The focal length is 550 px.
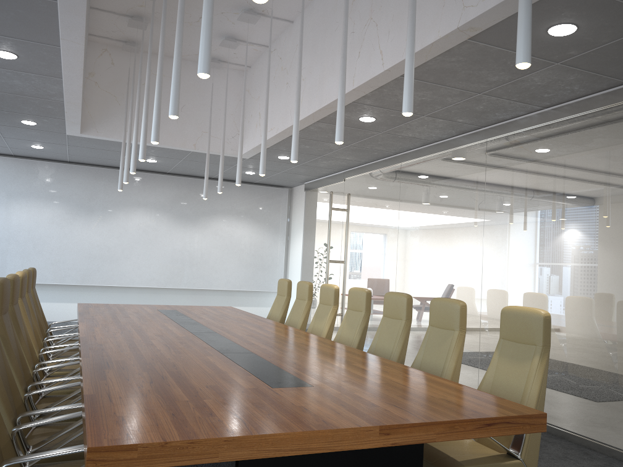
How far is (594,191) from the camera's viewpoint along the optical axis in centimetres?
547

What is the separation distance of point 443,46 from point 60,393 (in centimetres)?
434

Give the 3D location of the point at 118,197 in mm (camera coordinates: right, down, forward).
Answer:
(-4090, -755, 11647)

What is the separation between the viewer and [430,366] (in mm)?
4657

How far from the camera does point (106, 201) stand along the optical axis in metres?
11.5

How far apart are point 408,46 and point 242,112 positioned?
403 cm

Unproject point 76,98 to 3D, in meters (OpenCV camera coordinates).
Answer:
(-2.84, -1.64, 6.64)

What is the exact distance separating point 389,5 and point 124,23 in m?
4.55

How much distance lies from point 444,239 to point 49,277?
796cm

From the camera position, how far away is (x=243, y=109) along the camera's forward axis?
7.27 metres

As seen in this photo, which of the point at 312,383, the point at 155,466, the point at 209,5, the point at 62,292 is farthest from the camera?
the point at 62,292

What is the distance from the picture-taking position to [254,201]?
1284cm

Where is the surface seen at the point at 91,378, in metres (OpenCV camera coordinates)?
(-1.28, 0.84, 3.18)

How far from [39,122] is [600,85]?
7316mm

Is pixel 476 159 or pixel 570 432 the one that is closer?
pixel 570 432

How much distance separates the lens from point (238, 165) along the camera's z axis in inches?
284

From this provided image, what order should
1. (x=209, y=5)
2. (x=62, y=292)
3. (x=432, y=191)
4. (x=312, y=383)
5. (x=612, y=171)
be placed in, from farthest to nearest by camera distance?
(x=62, y=292)
(x=432, y=191)
(x=612, y=171)
(x=312, y=383)
(x=209, y=5)

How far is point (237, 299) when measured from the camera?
1281 centimetres

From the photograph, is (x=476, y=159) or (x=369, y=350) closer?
(x=369, y=350)

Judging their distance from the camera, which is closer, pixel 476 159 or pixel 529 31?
pixel 529 31

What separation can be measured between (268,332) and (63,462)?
2.92 m

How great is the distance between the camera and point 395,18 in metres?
5.05

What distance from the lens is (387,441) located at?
2558mm
